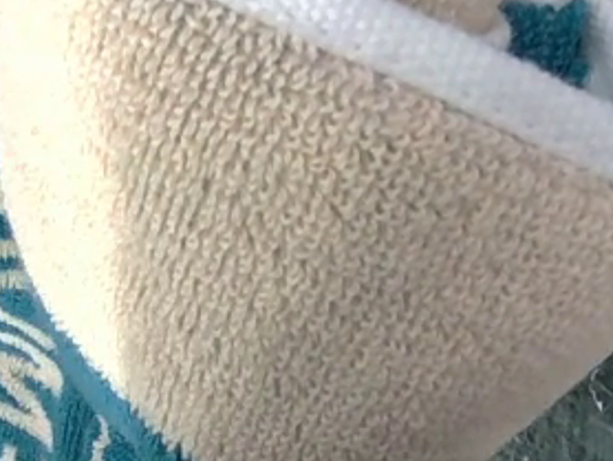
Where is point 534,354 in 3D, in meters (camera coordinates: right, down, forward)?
(0.024, 0.013, 0.090)

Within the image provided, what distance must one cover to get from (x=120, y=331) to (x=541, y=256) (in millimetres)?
47

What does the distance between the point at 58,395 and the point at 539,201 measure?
4.79 inches

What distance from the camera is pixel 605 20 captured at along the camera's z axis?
0.097 metres

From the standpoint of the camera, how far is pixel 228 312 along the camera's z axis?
0.296ft

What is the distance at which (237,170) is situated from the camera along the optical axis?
84 millimetres

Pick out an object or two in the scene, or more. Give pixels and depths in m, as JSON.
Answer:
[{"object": "rolled towel", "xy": [263, 241], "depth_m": 0.086}]

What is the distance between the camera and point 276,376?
0.092 metres

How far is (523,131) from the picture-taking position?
0.259ft

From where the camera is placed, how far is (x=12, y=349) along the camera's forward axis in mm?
175

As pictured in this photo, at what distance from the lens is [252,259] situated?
87mm

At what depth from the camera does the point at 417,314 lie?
0.088 m

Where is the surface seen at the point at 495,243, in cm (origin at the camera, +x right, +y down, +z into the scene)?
(1.8, 0.1, 8.4)

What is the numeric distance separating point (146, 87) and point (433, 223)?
0.030 meters
